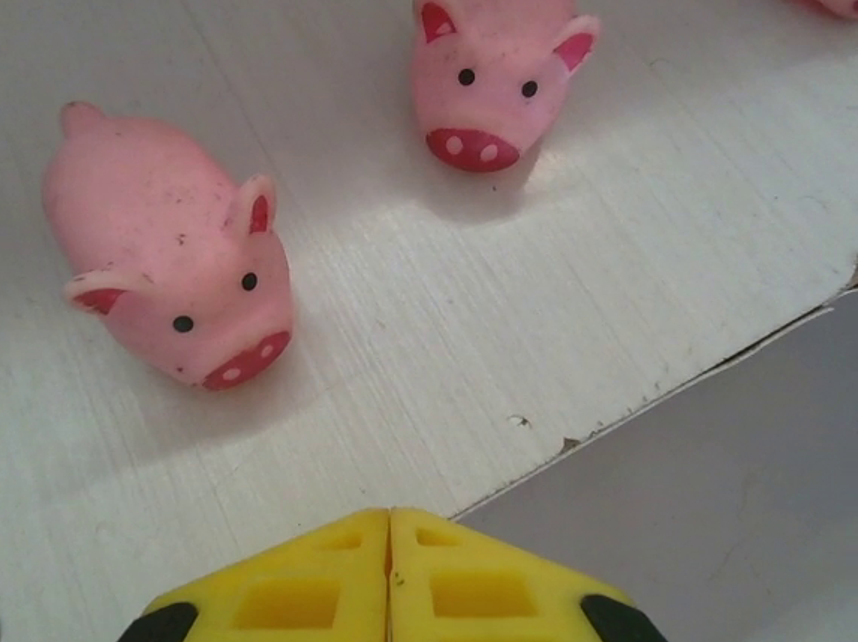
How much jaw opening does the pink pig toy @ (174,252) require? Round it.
4 centimetres.
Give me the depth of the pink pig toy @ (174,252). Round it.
8 centimetres.
